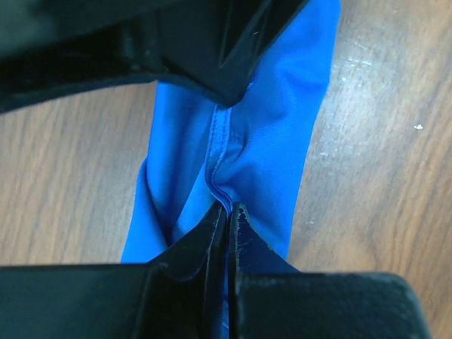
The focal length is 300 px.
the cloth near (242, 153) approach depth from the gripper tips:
17 millimeters
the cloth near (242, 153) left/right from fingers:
right: 6 millimeters
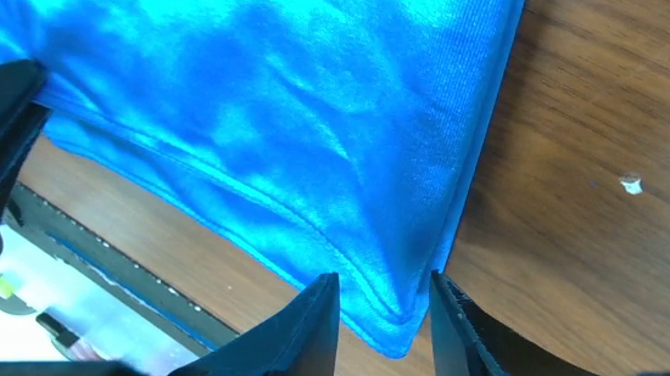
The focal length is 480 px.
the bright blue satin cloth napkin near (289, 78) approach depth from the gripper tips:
46 millimeters
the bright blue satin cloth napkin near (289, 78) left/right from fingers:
left: 29 millimeters
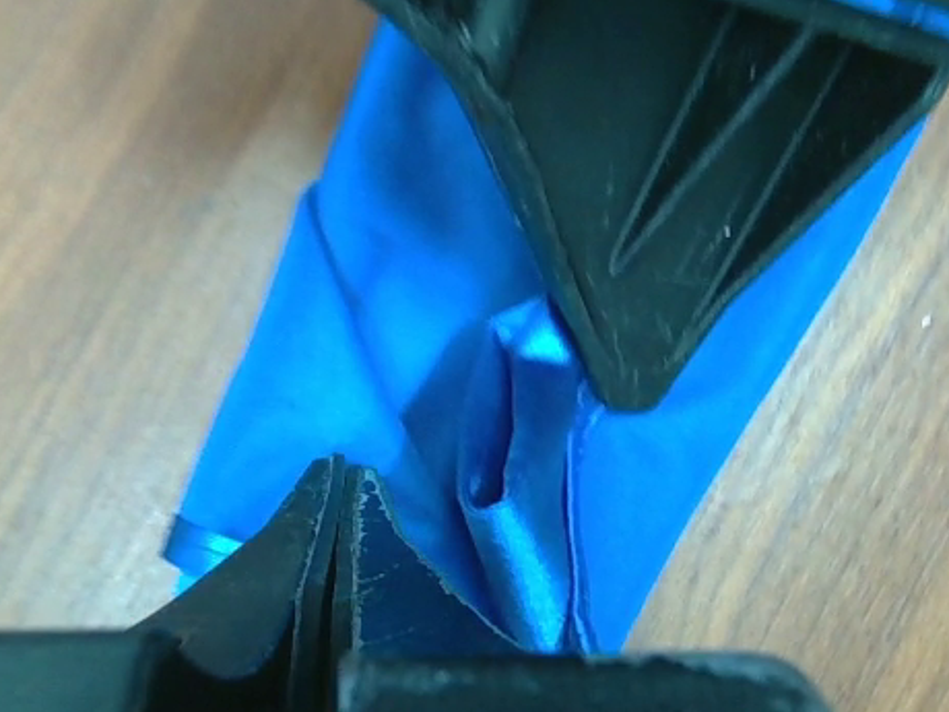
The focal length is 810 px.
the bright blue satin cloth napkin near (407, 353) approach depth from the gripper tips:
30 millimeters
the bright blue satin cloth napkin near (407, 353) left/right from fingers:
right: 12 millimeters
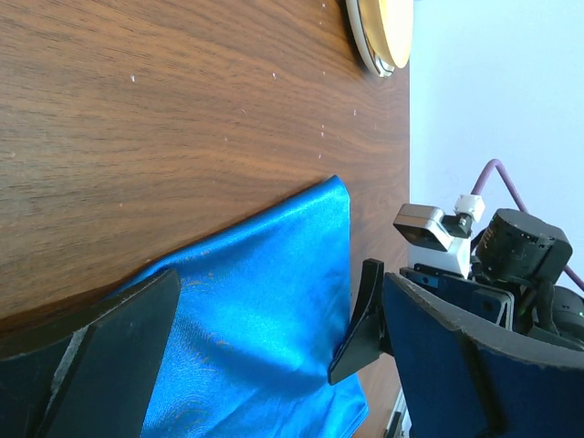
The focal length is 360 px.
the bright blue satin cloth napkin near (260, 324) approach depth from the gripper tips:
17 millimeters
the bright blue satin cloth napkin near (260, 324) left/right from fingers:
left: 14 millimeters
